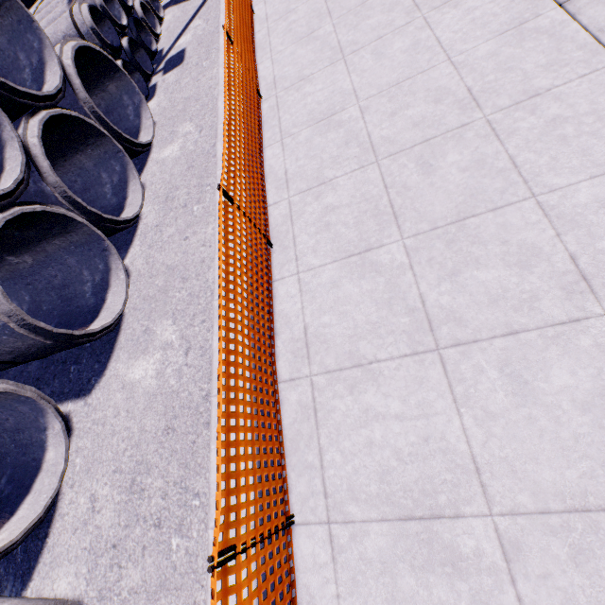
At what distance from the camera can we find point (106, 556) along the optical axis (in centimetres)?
343

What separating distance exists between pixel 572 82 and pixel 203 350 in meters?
5.18

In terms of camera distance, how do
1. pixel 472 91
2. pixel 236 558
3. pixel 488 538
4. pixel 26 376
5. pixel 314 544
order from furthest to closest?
pixel 26 376, pixel 472 91, pixel 314 544, pixel 488 538, pixel 236 558

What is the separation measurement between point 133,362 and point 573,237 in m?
5.36

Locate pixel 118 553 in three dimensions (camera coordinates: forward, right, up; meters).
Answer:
(3.38, -2.06, -2.81)

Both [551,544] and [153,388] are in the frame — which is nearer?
[551,544]

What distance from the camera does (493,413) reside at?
7.89 feet

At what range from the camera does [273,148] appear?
479 centimetres

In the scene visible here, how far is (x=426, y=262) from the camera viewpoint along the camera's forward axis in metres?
3.10

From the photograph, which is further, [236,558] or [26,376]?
[26,376]

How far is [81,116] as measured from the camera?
518 cm

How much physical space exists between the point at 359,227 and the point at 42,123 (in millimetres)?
4952

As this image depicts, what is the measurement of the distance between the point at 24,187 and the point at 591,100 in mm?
6802

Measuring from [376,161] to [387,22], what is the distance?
9.58 feet

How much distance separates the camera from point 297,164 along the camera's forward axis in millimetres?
4430

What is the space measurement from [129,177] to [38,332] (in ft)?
12.2

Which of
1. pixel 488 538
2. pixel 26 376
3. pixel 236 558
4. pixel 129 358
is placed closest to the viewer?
pixel 236 558

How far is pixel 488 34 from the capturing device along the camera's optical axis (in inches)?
155

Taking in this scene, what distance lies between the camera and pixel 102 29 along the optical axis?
289 inches

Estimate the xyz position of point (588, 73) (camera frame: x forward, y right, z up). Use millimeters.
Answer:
(3180, 3006, 2410)

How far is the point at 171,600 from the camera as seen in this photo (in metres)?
2.97

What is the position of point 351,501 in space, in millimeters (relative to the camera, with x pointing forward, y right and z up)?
(2564, 413, -1687)

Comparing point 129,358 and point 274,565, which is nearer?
point 274,565
